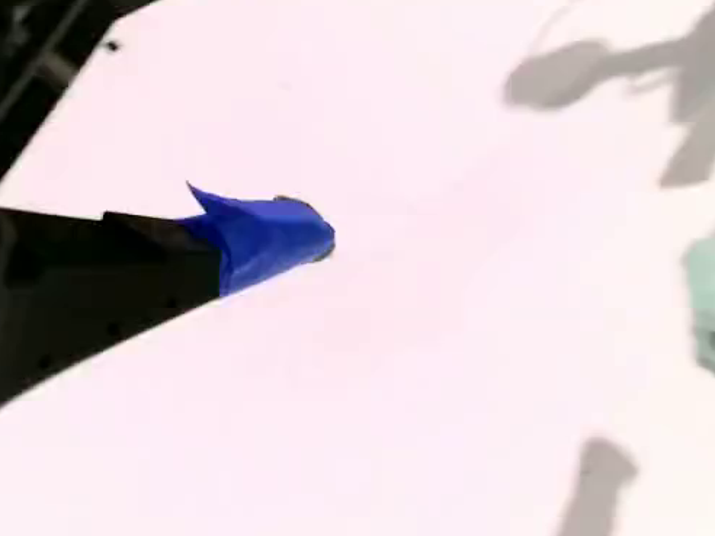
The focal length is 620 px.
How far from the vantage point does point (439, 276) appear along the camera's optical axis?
19.4cm

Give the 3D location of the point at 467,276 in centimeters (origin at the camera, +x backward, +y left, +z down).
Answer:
(-18.7, -3.3, 0.3)

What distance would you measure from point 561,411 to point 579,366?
0.51 inches

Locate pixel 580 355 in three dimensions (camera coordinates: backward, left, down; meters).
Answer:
(-0.157, -0.056, 0.024)

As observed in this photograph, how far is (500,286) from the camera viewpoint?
0.178 metres

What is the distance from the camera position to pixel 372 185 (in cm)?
22.2

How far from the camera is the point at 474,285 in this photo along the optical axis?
0.184 m

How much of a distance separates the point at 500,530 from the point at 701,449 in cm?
5.1

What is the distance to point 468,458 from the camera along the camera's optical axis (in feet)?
0.546

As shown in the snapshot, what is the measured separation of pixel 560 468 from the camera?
15.0 centimetres

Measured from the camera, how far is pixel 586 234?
0.548 feet

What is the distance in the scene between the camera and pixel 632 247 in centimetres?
15.8

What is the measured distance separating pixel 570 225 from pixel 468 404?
0.200ft

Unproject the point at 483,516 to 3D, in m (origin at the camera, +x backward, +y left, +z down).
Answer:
(-0.158, -0.031, 0.068)

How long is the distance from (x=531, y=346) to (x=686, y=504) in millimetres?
51

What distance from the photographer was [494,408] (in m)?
0.166

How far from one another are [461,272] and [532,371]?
41 millimetres

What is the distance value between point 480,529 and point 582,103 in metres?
0.132
